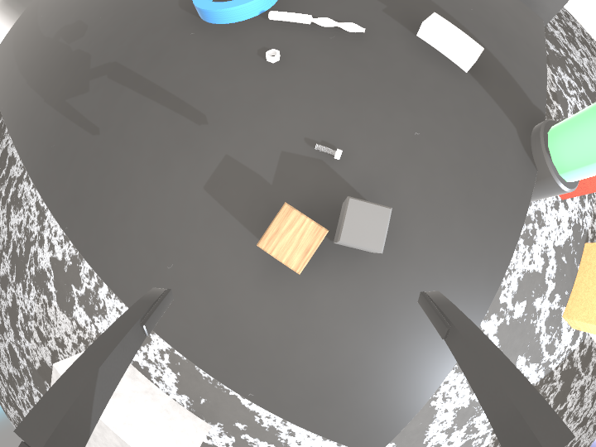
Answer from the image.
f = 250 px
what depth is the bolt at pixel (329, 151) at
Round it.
Depth: 20 centimeters.
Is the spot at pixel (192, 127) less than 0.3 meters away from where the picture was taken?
Yes
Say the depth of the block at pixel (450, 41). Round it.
The depth is 18 centimeters.
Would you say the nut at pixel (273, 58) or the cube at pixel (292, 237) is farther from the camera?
Farther: the nut
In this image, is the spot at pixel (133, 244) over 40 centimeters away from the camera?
No
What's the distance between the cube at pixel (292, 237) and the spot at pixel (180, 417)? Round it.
About 130 centimeters.
